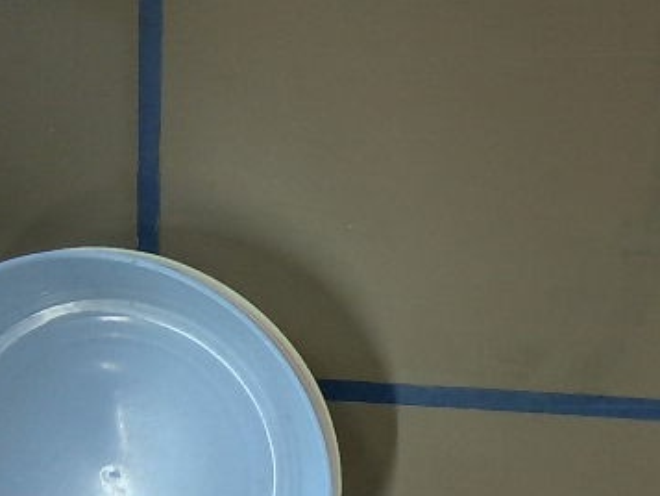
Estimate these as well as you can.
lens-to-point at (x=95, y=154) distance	15.9 inches.
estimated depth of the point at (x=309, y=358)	15.7 inches.
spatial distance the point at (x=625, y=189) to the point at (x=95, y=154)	9.3 inches.
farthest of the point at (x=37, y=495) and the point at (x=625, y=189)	The point at (x=37, y=495).
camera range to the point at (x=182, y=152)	15.7 inches.
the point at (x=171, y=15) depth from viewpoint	15.4 inches.
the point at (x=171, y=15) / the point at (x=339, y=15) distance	2.9 inches.
